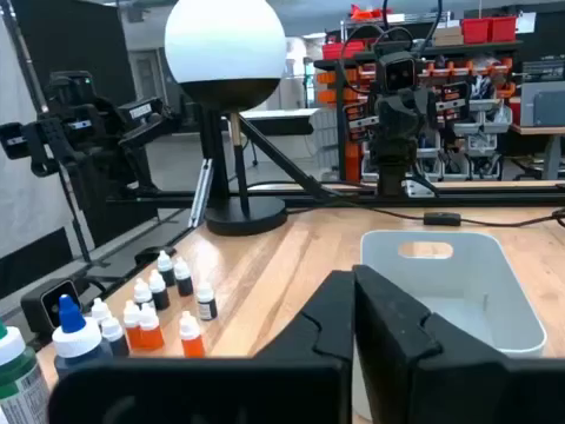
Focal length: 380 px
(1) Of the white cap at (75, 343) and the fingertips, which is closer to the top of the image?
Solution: the fingertips
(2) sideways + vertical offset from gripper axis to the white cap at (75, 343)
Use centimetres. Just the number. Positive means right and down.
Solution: -17.0, 11.3
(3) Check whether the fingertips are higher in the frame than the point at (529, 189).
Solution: no
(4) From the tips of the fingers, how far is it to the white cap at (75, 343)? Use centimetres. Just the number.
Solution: 23.2
